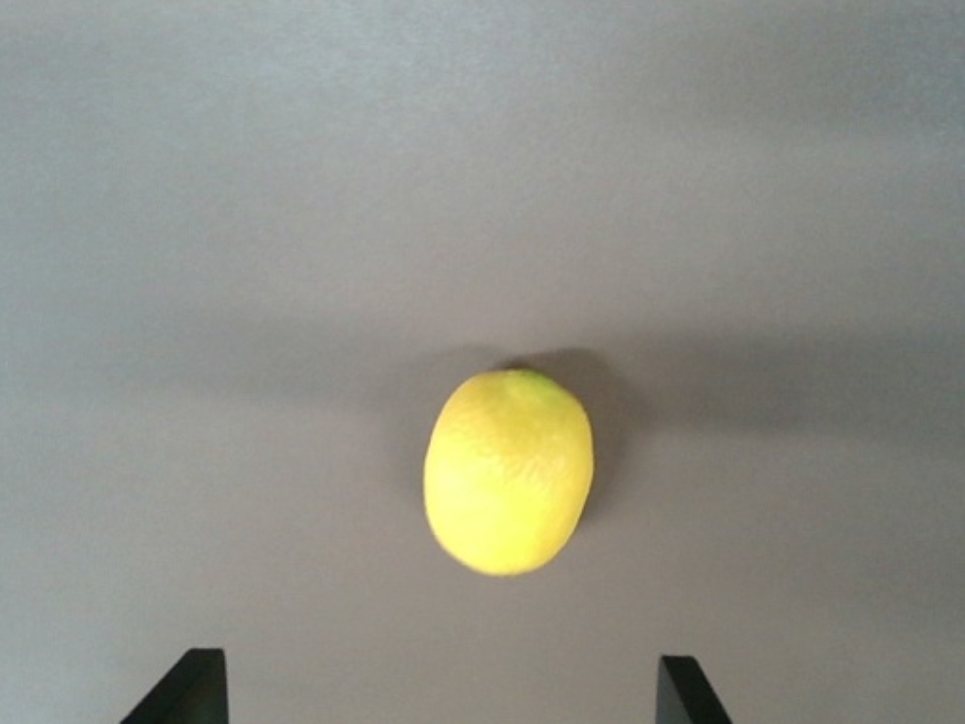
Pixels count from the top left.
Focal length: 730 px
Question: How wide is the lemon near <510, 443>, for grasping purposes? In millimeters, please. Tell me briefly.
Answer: Edge to edge, the lemon near <510, 443> spans 60 mm.

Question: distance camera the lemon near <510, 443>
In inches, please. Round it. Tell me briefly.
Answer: The z-distance from the camera to the lemon near <510, 443> is 10 in.

